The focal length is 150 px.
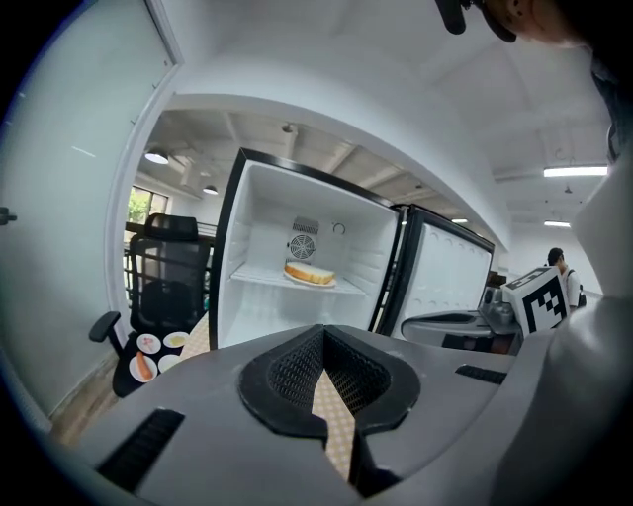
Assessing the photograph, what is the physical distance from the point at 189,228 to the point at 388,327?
3.781ft

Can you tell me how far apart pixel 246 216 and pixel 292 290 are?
11.56 inches

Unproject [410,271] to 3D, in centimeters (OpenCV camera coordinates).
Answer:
(21.7, 4.7, 32.6)

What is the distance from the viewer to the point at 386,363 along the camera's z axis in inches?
2.22

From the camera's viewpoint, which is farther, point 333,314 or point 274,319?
point 333,314

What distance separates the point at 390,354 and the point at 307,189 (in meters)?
0.332

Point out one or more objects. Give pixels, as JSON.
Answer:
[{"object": "distant person", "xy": [556, 262]}]

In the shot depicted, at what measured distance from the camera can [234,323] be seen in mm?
361

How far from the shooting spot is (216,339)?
0.850 ft

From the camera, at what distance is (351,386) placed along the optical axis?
0.235 ft

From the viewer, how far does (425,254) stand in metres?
0.326

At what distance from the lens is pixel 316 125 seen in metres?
1.073

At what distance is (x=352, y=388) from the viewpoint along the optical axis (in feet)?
0.232

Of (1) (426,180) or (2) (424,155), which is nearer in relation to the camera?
(2) (424,155)

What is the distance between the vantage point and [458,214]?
356.1cm

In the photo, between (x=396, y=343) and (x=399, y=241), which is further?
(x=399, y=241)

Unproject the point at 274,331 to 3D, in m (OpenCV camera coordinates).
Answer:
(-0.131, 0.229, 0.390)

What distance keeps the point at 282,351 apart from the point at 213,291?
263mm
